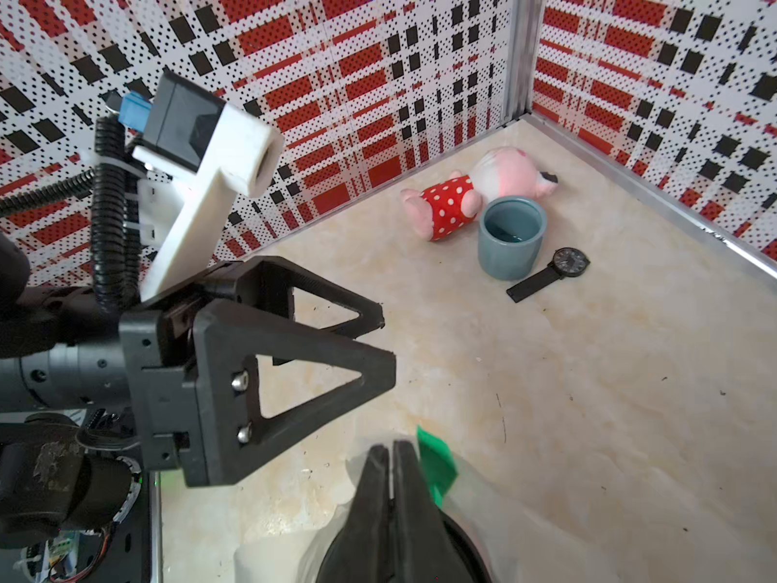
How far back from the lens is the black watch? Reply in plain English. Roughly 0.422 m from the viewpoint.
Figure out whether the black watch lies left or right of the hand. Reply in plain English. Going by the photo, right.
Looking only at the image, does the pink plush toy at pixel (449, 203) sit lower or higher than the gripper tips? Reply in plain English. In the image, the pink plush toy at pixel (449, 203) appears higher than the gripper tips.
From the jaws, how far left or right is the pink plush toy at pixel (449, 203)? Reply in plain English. Should be 0.081 m right.
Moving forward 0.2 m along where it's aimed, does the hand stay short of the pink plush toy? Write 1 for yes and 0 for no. 1
